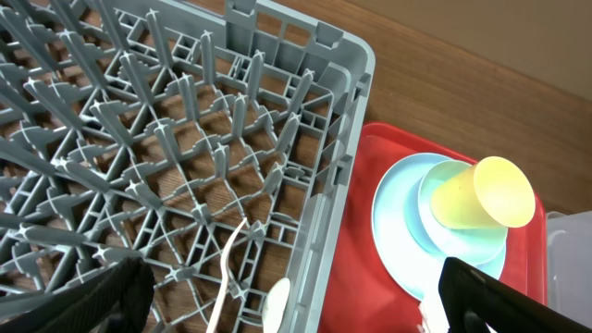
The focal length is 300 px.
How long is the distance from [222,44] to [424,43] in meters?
0.321

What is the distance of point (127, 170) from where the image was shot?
286mm

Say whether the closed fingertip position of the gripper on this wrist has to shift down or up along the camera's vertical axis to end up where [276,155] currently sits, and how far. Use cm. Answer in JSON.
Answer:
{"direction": "up", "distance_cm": 4.7}

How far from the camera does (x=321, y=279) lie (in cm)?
23.1

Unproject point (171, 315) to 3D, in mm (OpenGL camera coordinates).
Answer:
(-120, -142, -284)

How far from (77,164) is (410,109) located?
400 mm

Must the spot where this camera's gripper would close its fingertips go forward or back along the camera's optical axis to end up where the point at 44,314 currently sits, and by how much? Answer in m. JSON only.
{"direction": "back", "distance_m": 0.035}

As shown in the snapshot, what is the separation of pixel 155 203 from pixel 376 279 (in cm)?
25.1

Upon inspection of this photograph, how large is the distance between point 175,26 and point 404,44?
0.335 meters

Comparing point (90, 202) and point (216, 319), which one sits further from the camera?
point (90, 202)

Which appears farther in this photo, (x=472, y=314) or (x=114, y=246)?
(x=114, y=246)

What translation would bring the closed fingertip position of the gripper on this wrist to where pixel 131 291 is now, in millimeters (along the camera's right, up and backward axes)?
(-46, -2, 11)

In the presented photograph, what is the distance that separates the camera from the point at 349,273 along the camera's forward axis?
33.8cm

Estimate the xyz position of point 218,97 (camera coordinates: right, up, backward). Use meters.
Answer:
(-0.094, 0.083, -0.361)

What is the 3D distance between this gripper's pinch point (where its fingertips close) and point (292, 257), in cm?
22.7

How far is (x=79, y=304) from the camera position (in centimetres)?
6.5

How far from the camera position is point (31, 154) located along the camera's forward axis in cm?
26.5

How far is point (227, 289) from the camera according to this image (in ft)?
0.940

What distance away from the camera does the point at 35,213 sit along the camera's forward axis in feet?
0.888

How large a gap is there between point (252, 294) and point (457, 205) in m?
0.237

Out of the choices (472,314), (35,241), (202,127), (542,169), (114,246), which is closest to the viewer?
(472,314)

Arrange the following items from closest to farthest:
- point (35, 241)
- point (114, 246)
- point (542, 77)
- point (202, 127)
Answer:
point (35, 241) < point (114, 246) < point (202, 127) < point (542, 77)

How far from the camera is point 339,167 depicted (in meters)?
0.282

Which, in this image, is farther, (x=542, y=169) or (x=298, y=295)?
(x=542, y=169)

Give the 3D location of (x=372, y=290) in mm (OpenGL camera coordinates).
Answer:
(85, -140, -338)

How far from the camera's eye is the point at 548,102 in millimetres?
506

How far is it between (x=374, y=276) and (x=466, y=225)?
0.389 feet
